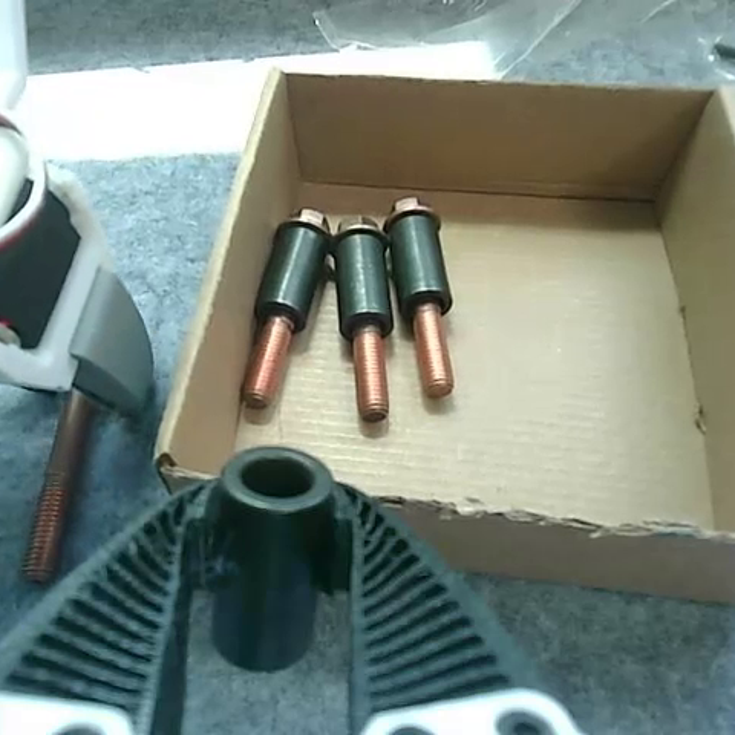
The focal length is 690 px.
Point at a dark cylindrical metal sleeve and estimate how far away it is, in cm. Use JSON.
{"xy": [279, 532], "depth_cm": 10.9}
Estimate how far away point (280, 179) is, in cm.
24.9
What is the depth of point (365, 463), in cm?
21.1
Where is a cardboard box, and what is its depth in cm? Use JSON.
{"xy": [602, 452], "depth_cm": 20.9}
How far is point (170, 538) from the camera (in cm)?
10.4
